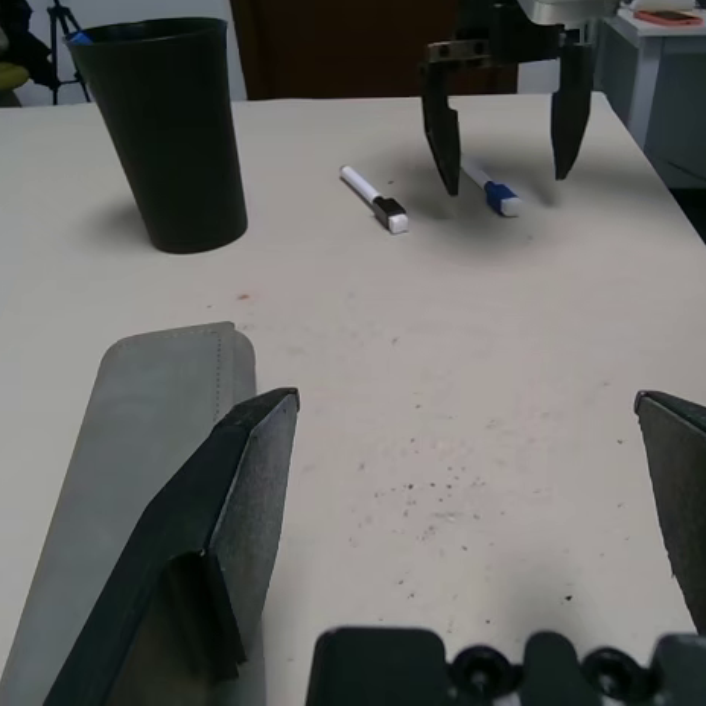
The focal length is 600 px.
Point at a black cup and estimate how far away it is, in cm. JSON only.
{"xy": [154, 73], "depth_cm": 28.6}
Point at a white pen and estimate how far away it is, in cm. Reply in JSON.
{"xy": [390, 215], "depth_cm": 36.0}
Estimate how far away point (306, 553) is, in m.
0.180
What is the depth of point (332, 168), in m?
0.461
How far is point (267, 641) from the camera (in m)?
0.158
